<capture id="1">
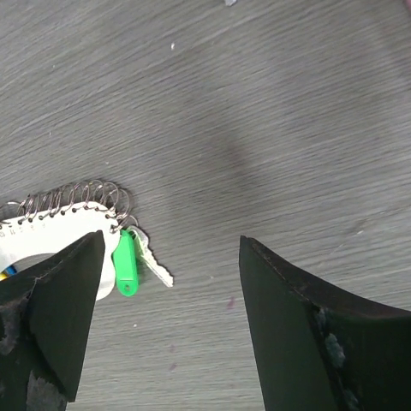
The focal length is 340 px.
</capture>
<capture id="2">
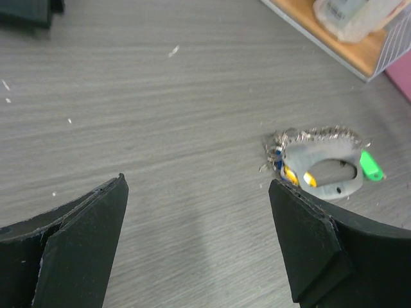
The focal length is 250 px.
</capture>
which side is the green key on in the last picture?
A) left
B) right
B

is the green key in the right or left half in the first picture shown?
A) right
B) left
B

